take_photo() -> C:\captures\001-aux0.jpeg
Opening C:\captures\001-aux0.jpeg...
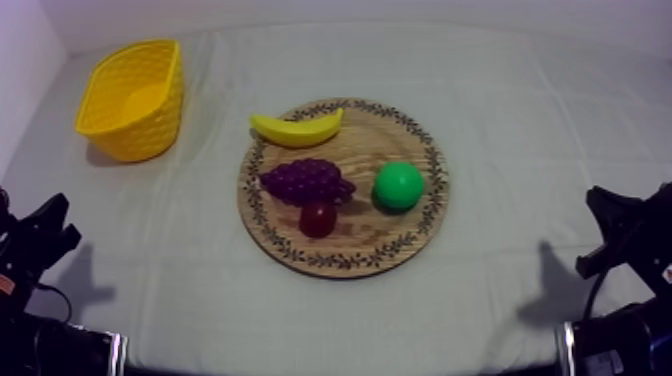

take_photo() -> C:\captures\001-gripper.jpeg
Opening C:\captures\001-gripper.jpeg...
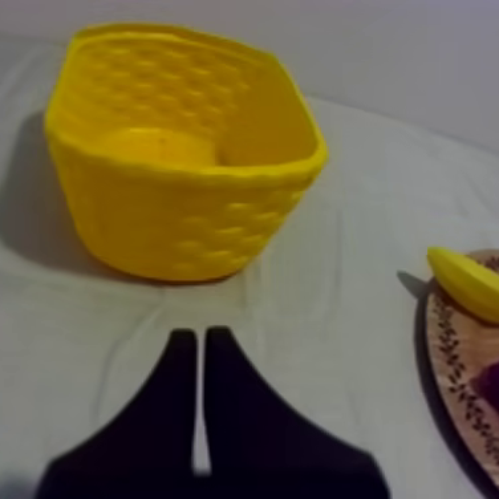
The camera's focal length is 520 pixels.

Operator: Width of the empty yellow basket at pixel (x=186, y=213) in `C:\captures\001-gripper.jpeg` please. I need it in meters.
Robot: 0.175
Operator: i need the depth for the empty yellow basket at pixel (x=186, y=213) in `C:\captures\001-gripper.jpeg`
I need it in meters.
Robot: 0.311
